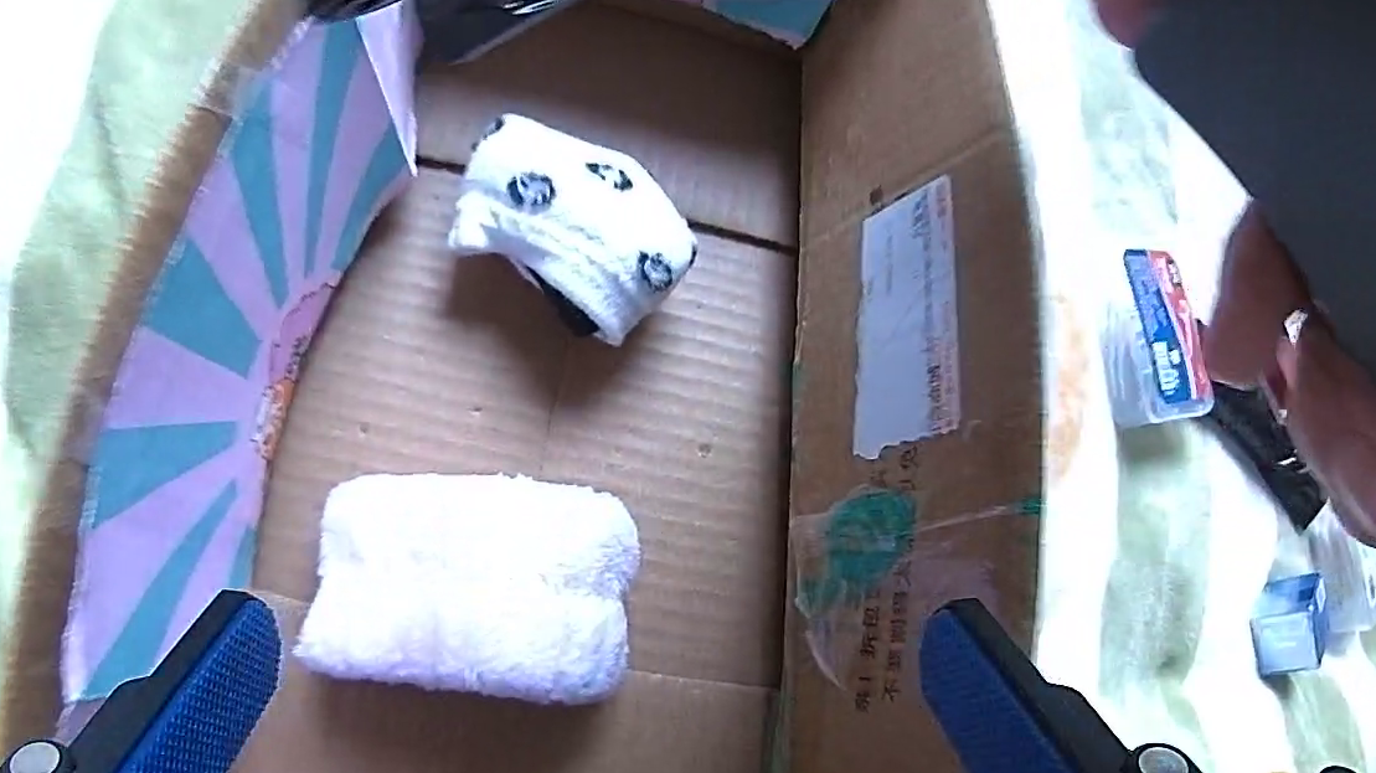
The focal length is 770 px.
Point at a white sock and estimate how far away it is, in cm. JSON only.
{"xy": [571, 210], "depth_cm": 19.5}
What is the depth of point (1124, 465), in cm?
25.4
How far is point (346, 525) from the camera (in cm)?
17.1
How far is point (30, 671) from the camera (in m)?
0.089
